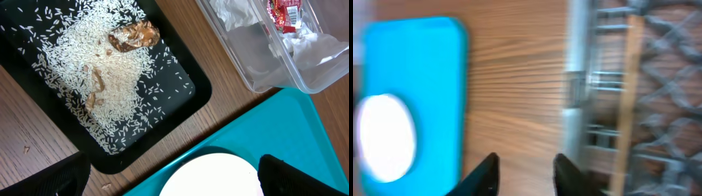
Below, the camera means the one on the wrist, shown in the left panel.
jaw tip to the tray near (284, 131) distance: 30 cm
